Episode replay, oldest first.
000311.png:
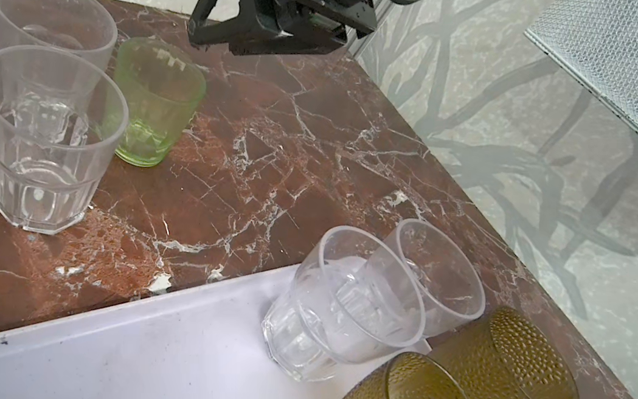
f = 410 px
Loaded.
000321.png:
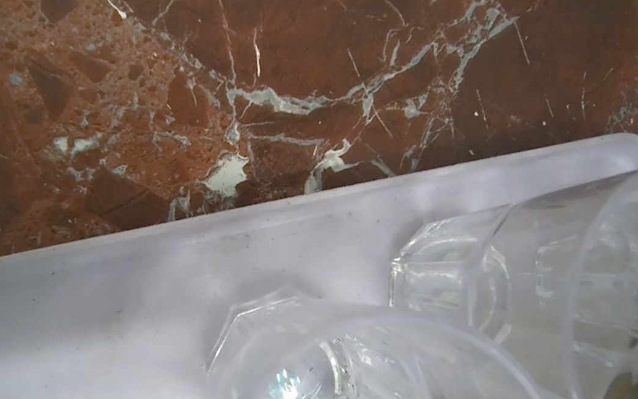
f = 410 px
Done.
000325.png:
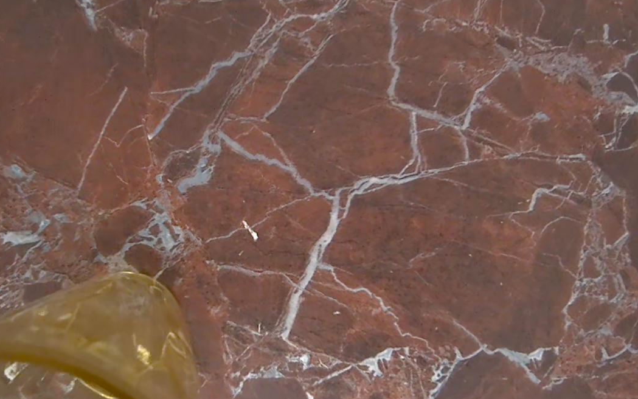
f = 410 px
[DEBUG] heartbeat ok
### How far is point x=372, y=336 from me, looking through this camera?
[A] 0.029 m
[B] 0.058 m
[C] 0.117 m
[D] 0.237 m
[D] 0.237 m

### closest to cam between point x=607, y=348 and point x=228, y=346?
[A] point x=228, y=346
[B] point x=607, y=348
[A] point x=228, y=346

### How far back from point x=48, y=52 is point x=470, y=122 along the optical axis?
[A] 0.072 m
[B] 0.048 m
[A] 0.072 m

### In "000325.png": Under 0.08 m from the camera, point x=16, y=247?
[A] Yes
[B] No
[B] No

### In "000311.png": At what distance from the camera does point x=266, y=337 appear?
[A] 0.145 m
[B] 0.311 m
[B] 0.311 m

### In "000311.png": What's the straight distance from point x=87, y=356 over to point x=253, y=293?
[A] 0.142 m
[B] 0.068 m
[A] 0.142 m

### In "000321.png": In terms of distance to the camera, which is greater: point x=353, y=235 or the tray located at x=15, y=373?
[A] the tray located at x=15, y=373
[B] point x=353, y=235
[B] point x=353, y=235

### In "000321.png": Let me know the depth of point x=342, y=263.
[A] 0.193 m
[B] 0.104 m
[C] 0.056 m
[A] 0.193 m

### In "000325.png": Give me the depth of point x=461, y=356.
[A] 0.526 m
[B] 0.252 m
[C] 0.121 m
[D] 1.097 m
[B] 0.252 m

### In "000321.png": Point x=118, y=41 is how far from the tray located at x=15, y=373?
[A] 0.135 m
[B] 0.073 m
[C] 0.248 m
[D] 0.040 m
[A] 0.135 m

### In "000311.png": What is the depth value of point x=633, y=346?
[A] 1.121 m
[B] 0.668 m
[B] 0.668 m

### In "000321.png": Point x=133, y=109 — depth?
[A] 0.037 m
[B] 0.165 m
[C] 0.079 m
[B] 0.165 m

